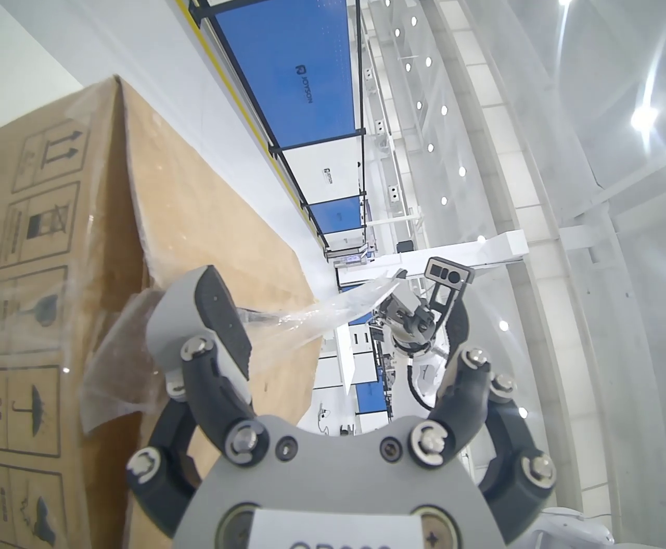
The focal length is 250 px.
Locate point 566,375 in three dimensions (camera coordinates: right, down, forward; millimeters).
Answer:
(4171, 1859, 4302)

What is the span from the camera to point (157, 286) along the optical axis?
0.341 feet

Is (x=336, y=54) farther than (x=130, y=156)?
Yes

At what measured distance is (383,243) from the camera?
6.457m

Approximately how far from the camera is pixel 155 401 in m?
0.098

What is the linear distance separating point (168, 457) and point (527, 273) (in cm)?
624.8

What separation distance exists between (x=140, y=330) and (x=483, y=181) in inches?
259.70

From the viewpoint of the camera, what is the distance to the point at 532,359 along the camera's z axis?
5.105 metres

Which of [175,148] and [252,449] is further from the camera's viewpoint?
[175,148]

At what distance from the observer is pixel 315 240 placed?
4.922 m

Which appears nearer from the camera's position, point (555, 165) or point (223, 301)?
point (223, 301)

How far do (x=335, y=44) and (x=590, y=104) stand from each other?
4.434 meters

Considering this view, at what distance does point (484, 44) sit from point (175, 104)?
22.270 feet

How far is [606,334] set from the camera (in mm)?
4075

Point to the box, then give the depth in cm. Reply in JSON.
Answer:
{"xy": [78, 233], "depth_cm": 9.3}

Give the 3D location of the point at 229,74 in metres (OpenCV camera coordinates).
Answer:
(-0.910, -1.652, 1.956)

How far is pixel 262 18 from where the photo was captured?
1.634 m

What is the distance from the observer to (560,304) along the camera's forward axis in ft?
14.693
